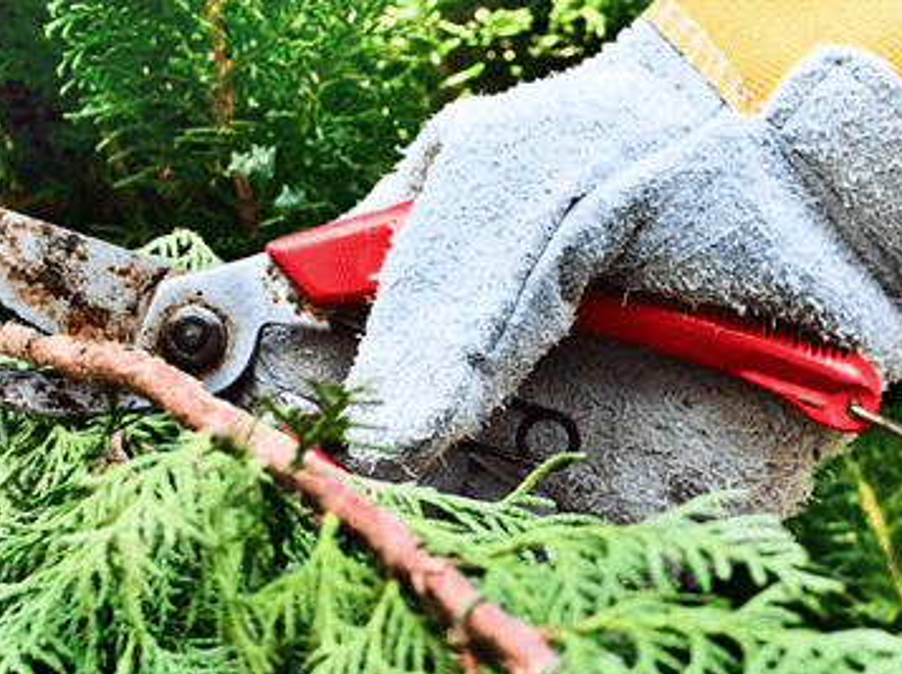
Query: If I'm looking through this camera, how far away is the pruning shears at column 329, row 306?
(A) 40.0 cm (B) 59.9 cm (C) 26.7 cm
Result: C
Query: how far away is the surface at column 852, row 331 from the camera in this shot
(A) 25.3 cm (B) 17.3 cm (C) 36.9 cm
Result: A
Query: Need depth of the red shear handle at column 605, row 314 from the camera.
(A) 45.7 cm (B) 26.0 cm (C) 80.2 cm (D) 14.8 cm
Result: B
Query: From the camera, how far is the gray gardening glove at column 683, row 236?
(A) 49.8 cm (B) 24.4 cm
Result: B
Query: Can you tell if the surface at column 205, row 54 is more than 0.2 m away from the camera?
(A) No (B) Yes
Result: B
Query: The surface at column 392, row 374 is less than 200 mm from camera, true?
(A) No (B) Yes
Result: A
